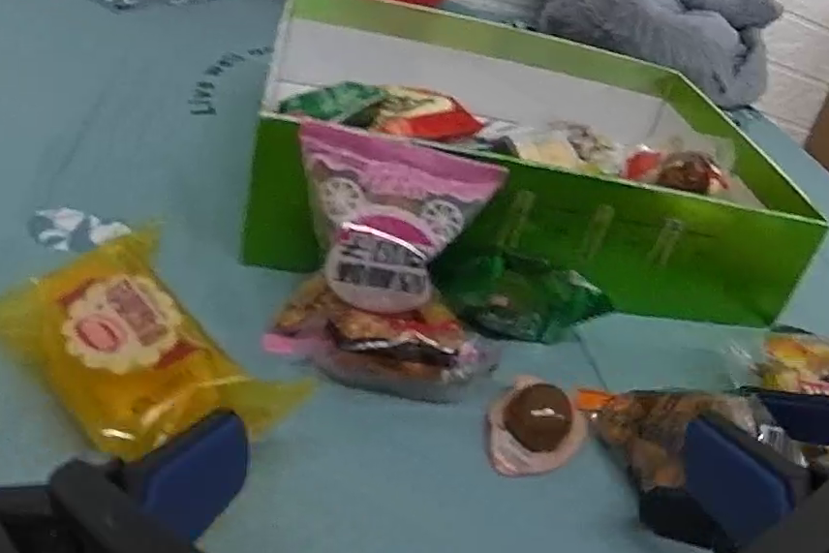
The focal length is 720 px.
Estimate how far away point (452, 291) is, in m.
0.28
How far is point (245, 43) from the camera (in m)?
0.51
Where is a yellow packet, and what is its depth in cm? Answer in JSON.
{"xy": [101, 327], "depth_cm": 18.4}
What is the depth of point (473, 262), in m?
0.28
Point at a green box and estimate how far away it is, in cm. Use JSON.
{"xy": [665, 253], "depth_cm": 32.4}
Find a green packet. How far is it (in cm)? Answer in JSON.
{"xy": [509, 296], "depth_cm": 28.8}
